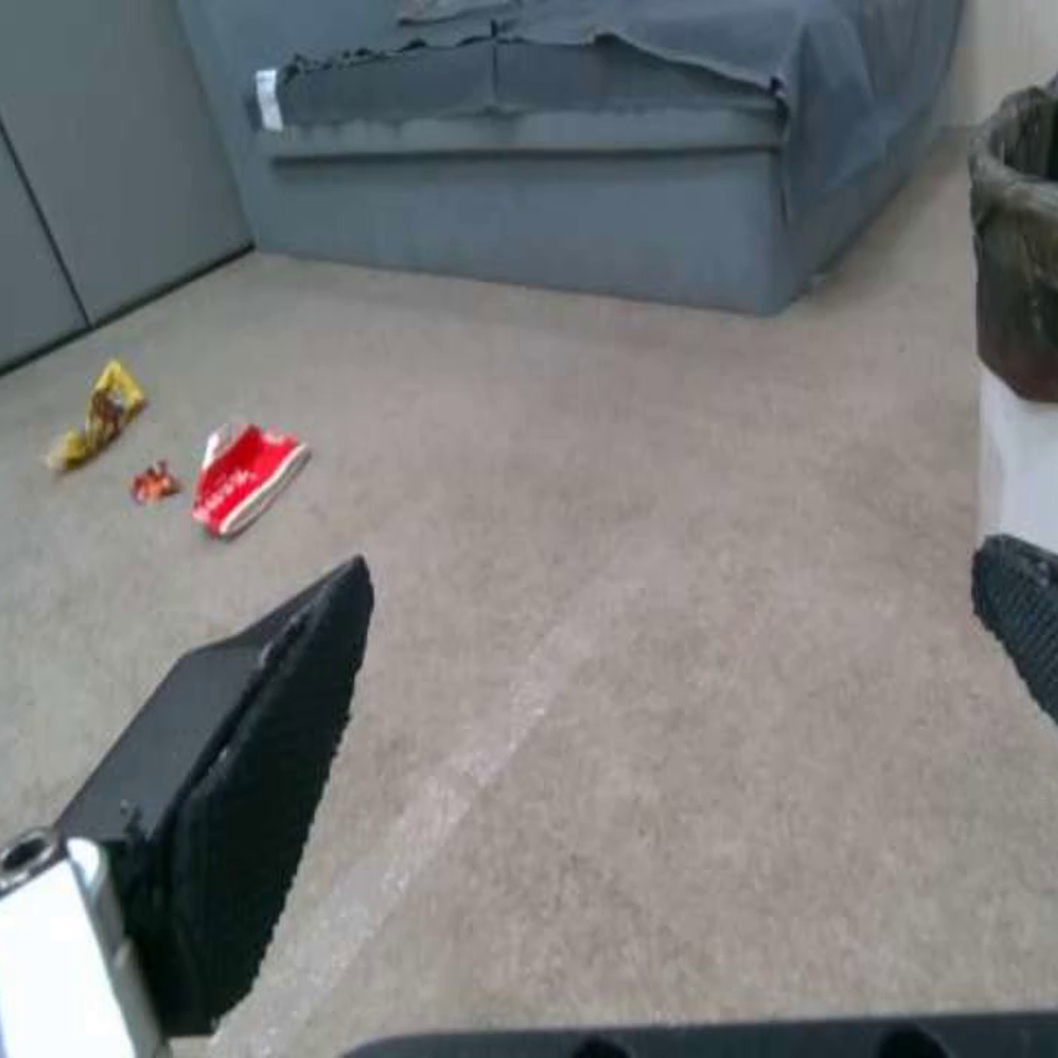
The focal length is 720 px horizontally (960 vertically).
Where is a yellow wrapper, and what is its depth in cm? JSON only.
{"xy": [97, 418], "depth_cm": 107.8}
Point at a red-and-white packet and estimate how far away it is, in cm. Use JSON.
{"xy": [246, 476], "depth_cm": 84.6}
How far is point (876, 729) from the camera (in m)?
0.466
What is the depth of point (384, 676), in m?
0.568
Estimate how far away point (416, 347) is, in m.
1.107
